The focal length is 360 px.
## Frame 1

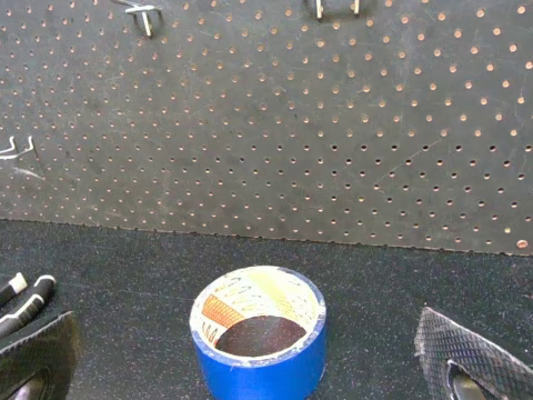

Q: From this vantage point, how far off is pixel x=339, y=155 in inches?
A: Somewhere near 13.9 inches.
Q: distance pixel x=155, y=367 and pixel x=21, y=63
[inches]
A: roughly 13.9 inches
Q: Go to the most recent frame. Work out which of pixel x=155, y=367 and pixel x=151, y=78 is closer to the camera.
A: Closer: pixel x=155, y=367
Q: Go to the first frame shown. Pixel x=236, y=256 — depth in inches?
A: 15.5 inches or so.
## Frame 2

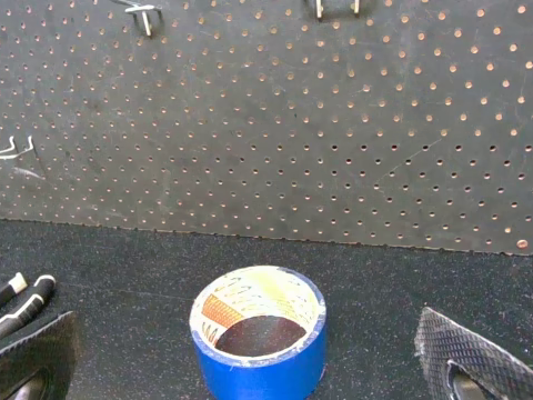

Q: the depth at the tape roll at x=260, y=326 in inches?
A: The depth is 12.0 inches.
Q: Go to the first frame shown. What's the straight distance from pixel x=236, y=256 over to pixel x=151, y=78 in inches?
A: They're about 8.0 inches apart.
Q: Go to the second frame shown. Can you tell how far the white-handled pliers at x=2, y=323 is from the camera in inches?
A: Approximately 11.9 inches.
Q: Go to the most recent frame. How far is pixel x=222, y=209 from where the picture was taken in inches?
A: Looks like 16.4 inches.
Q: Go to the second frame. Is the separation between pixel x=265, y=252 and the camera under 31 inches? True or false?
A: true
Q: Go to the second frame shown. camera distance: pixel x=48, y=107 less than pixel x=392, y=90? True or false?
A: false
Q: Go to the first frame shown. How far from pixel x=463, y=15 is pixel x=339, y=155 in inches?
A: Approximately 5.7 inches.
